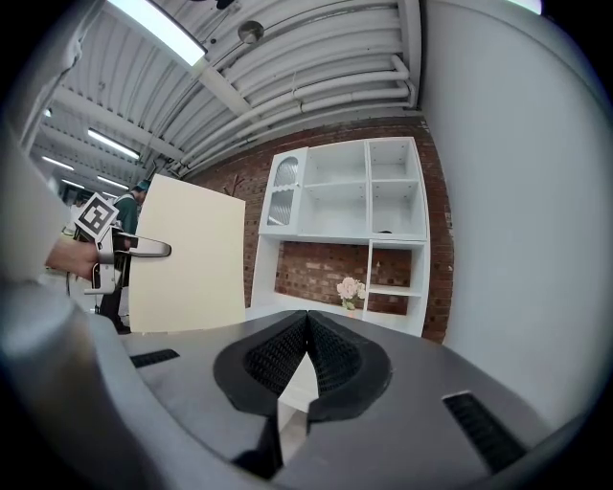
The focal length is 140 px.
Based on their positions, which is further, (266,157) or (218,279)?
(266,157)

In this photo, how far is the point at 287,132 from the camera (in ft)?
4.922

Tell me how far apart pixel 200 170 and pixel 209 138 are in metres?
1.120

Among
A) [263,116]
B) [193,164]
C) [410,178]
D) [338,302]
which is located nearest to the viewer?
[410,178]

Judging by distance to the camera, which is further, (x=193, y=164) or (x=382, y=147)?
(x=193, y=164)

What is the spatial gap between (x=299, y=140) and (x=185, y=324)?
69.42 inches

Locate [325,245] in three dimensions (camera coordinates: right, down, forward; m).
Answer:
(0.136, 0.040, 1.104)

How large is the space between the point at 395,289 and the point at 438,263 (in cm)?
44.1

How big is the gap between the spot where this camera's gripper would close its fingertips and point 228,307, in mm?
264

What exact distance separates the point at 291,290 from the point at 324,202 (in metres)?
0.755

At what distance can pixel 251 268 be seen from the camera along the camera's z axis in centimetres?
135.8

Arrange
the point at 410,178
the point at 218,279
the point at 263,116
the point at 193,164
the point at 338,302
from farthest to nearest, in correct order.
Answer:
1. the point at 193,164
2. the point at 263,116
3. the point at 338,302
4. the point at 410,178
5. the point at 218,279

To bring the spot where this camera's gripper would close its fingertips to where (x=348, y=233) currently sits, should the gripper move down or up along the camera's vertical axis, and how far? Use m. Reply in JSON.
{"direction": "up", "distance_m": 0.086}

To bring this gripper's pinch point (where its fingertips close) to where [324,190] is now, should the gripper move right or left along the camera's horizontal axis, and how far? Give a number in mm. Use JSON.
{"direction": "right", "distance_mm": 118}

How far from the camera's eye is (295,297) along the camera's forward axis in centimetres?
113.1

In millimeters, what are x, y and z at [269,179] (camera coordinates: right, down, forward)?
(-283, -456, 1022)

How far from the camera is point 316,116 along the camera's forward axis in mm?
1196

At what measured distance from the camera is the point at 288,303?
1.056 metres

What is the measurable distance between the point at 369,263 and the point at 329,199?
0.580m

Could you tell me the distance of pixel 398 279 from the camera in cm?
85.8

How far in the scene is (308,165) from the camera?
3.168 feet

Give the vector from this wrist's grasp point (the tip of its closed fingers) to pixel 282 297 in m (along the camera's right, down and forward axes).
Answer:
(-0.193, 0.398, 0.986)

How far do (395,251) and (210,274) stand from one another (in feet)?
3.345

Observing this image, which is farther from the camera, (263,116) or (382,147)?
(263,116)

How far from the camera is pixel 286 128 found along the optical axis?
1.447 meters

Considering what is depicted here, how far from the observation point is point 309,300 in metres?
1.079

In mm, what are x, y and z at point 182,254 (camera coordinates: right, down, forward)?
(-254, 28, 241)
